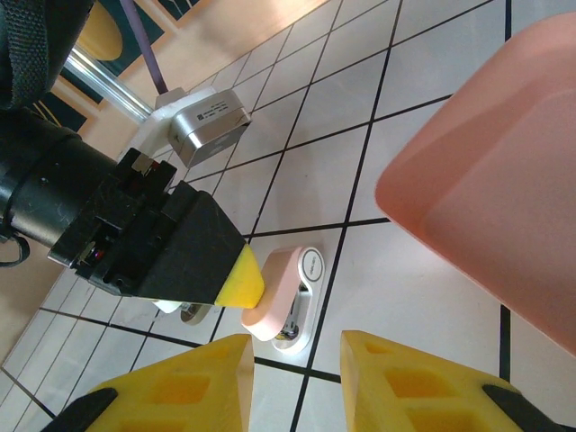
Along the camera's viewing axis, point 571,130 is 17.9 cm out.
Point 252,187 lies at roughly 36.2 cm from the camera.
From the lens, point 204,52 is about 67.1 cm away.
